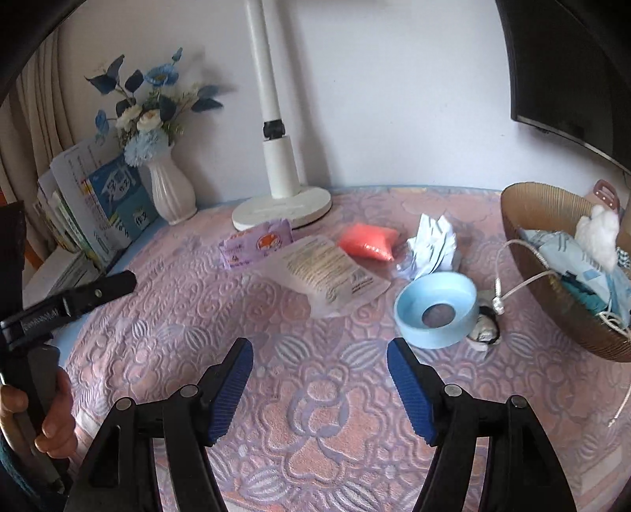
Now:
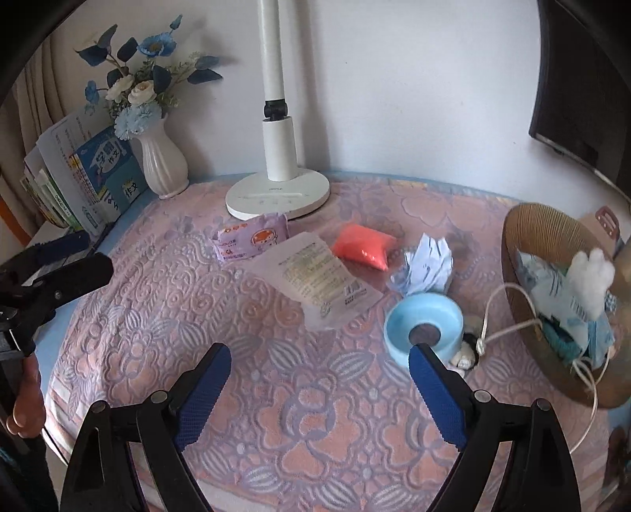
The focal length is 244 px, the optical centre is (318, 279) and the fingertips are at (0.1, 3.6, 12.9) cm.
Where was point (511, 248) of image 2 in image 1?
[514, 226]
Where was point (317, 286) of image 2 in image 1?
[321, 273]
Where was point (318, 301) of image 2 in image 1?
[323, 288]
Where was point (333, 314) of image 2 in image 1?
[340, 300]
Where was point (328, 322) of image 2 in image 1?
[335, 308]
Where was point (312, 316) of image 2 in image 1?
[318, 304]
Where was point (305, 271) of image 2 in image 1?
[308, 261]
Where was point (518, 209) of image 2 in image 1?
[513, 188]
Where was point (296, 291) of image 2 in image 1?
[301, 281]
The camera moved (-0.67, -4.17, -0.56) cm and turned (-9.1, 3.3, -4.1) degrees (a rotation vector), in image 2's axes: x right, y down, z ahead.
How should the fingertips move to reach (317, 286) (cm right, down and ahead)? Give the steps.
Match in image 1: (321, 273)
Lens distortion: small
Corrected for the turn = (321, 273) rotated by (9.1, -3.3, 4.1) degrees = (309, 233)
Shift in y = 233 - 286 = -53 px
Pixels from centre = 233 - 279 = -46 px
Depth = (focal length * move down - pixels from centre * move ahead) / shift = (244 * (-4.17) - (-46) * (-0.56)) / (-53) = (-1017.48 - 25.76) / (-53) = -1043.24 / (-53) = 19.7 cm
Right of the camera = (x - centre x) * depth / focal length = (317 - 318) * 19.7 / 244 = -0.1 cm
Down from the camera = (y - centre y) * depth / focal length = (286 - 279) * 19.7 / 244 = 0.6 cm
Offset = (right, down, depth) - fingertips = (-0.1, 0.6, 19.7) - (0.1, 3.6, 12.9) = (-0.2, -3.0, 6.8) cm
Between the fingers? no
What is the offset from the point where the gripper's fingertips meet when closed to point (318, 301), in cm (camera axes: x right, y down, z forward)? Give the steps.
Match in image 1: (323, 288)
Lens distortion: small
Corrected for the turn = (323, 288) rotated by (9.1, -3.3, 4.1) degrees = (310, 249)
Shift in y = 249 - 301 = -52 px
Pixels from centre = 249 - 279 = -30 px
Depth = (focal length * move down - pixels from centre * move ahead) / shift = (244 * (-4.17) - (-30) * (-0.56)) / (-52) = (-1017.48 - 16.8) / (-52) = -1034.28 / (-52) = 19.9 cm
Right of the camera = (x - centre x) * depth / focal length = (318 - 318) * 19.9 / 244 = 0.0 cm
Down from the camera = (y - centre y) * depth / focal length = (301 - 279) * 19.9 / 244 = 1.8 cm
Offset = (right, down, depth) - fingertips = (0.0, 1.8, 19.9) - (0.1, 3.6, 12.9) = (-0.1, -1.8, 7.0) cm
Between the fingers? no
